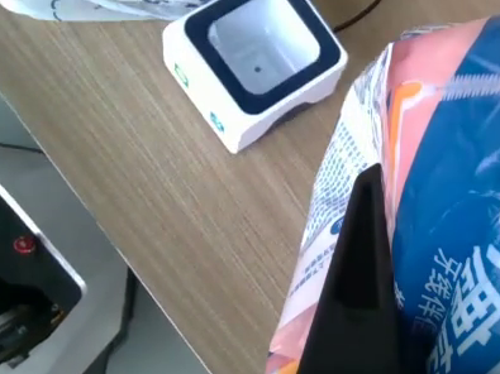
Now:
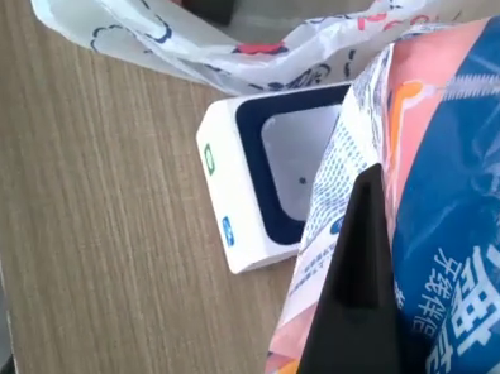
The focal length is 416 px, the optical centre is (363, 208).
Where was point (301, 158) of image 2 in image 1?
[248, 50]
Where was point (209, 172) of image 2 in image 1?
[185, 85]
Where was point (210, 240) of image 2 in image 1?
[208, 136]
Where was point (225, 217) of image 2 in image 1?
[211, 113]
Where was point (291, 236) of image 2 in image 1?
[260, 107]
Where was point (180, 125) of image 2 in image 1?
[149, 59]
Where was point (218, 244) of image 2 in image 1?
[214, 137]
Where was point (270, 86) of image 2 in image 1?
[201, 0]
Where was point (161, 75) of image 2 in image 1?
[116, 23]
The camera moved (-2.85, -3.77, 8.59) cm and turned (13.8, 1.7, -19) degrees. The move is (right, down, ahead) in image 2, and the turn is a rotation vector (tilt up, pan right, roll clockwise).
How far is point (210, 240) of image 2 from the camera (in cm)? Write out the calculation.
Match in image 1: (208, 136)
Lens distortion: small
Corrected for the turn = (208, 136) rotated by (-13.8, -1.7, 19) degrees = (213, 187)
Shift in y = 187 - 240 = -53 px
Pixels from centre = 187 - 208 = -21 px
Depth = (focal length * move down - pixels from centre * move ahead) / shift = (416 * (-3.77) - (-21) * 8.59) / (-53) = (-1568.32 - (-180.39)) / (-53) = -1387.93 / (-53) = 26.2 cm
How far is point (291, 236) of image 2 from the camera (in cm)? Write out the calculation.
Match in image 1: (260, 107)
Lens distortion: small
Corrected for the turn = (260, 107) rotated by (-13.8, -1.7, 19) degrees = (272, 178)
Shift in y = 178 - 236 = -58 px
Pixels from centre = 178 - 208 = -30 px
Depth = (focal length * move down - pixels from centre * move ahead) / shift = (416 * (-3.77) - (-30) * 8.59) / (-58) = (-1568.32 - (-257.7)) / (-58) = -1310.62 / (-58) = 22.6 cm
